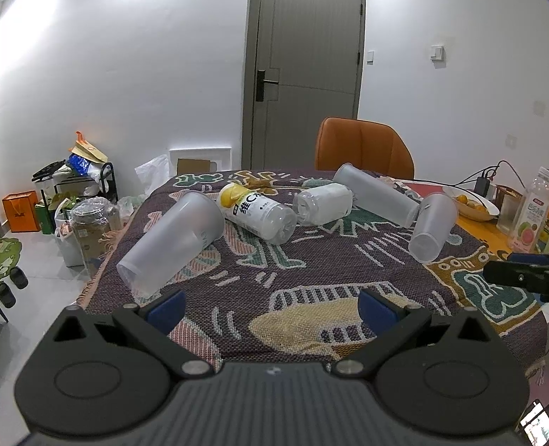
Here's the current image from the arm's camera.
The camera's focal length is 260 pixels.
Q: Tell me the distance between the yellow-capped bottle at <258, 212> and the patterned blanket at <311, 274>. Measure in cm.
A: 11.8 centimetres or so.
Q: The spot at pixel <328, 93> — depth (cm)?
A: Roughly 175.5 centimetres from the viewpoint.
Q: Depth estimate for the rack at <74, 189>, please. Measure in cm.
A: 152.0 centimetres.
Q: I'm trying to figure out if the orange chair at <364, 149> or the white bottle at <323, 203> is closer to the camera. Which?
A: Should be the white bottle.
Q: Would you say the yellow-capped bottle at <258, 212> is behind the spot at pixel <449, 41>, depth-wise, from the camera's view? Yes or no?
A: no
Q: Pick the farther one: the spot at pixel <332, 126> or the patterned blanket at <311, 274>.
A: It's the spot at pixel <332, 126>.
